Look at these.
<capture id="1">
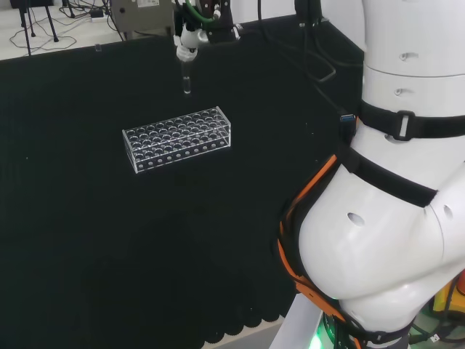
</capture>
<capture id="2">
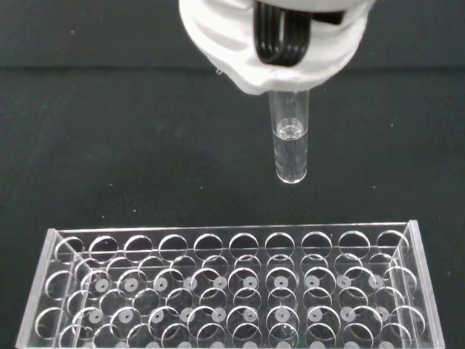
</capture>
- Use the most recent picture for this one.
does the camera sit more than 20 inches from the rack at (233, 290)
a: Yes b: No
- b: No
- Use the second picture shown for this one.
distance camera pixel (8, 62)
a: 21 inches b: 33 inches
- a: 21 inches
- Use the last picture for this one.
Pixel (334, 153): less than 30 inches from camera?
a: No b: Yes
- b: Yes
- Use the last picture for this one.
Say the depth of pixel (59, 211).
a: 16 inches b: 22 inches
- a: 16 inches
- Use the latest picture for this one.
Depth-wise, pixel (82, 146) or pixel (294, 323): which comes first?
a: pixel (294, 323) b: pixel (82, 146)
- a: pixel (294, 323)
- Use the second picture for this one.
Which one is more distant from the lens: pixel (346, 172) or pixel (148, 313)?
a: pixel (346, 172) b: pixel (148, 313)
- a: pixel (346, 172)
